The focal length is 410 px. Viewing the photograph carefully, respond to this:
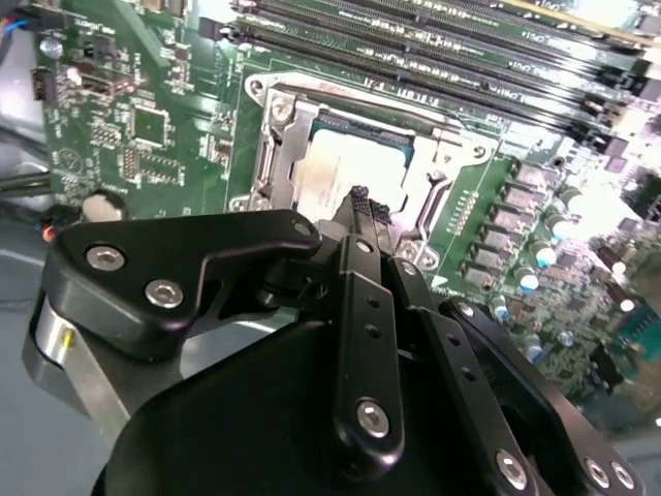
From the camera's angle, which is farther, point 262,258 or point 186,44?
point 186,44

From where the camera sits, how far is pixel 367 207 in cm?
15.4

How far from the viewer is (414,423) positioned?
7.4 centimetres

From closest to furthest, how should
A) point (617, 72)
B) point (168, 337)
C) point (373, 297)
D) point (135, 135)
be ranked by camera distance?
1. point (168, 337)
2. point (373, 297)
3. point (617, 72)
4. point (135, 135)

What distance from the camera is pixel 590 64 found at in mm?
143

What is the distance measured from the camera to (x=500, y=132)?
162 mm

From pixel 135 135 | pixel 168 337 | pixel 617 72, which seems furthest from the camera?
pixel 135 135

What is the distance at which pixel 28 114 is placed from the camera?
7.96 inches

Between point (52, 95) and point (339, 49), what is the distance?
0.129 metres

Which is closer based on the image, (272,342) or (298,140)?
(272,342)

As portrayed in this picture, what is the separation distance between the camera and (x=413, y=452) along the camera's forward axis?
68mm

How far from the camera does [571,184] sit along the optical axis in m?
0.169

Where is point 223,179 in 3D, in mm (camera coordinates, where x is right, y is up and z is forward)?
(-48, 31, 189)

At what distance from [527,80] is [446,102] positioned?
29 mm

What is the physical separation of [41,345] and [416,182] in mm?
139

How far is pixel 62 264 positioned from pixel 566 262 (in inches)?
7.65

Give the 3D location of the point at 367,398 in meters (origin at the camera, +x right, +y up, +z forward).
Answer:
(0.006, -0.024, 0.065)

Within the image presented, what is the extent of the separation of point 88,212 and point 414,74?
0.166 m

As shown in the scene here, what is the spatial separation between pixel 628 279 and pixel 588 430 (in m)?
0.131

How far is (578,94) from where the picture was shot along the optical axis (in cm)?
14.9

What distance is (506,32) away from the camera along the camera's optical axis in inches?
5.62

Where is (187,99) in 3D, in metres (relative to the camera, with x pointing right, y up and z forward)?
(-0.060, 0.062, 0.173)

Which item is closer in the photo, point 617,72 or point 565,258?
point 617,72
